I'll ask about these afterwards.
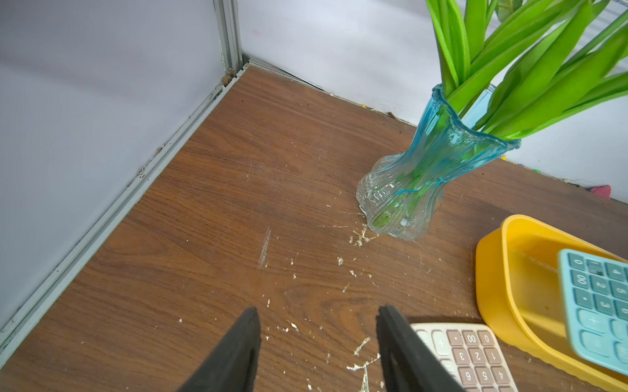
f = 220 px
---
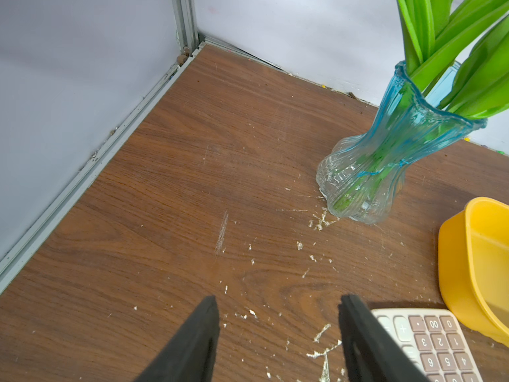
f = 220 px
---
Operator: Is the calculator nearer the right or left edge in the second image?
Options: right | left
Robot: right
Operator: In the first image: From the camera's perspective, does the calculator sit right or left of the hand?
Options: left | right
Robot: right
